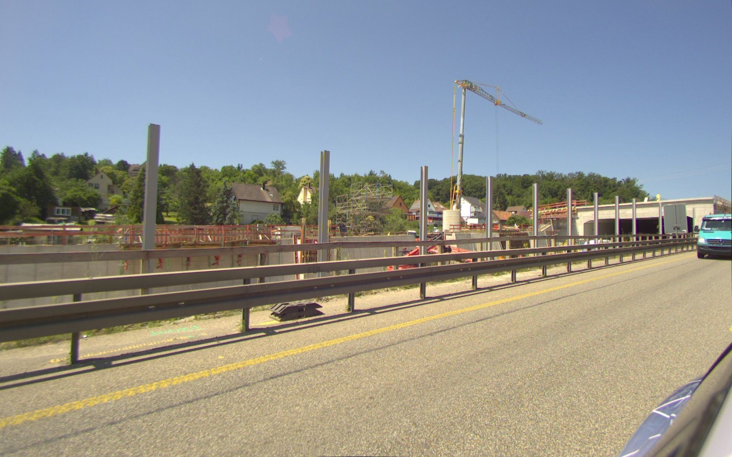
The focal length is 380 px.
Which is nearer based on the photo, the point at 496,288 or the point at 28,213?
the point at 496,288

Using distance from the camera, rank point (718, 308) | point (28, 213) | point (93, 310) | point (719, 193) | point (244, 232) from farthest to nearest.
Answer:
point (28, 213) → point (719, 193) → point (244, 232) → point (93, 310) → point (718, 308)

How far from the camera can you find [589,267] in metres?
14.2

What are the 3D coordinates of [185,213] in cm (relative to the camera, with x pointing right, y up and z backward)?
(-2566, 153, -5521)

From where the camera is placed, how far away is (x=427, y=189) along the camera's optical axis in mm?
15489

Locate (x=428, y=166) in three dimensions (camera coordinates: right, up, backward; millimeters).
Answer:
(2751, 2277, -15529)

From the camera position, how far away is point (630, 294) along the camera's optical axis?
840 centimetres

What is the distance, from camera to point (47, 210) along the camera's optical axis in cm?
7067

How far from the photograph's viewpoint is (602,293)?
8.59m

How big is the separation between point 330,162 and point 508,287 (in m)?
6.56

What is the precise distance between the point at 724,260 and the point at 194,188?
54.9 metres

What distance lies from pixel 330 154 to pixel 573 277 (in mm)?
8395

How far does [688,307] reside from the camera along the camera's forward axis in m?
7.10

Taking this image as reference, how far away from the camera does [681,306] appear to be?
7.17 metres

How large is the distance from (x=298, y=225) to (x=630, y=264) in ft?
90.5

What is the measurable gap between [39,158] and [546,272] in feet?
294

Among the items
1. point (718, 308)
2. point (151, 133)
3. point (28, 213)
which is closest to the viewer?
point (718, 308)

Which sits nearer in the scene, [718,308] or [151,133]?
[718,308]

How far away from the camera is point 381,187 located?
5632cm

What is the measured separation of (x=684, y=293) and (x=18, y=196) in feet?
306

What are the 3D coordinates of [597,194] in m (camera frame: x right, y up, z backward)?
(17.88, 2.13, -28.54)

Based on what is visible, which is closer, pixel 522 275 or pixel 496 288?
pixel 496 288

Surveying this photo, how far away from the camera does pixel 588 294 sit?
851 centimetres
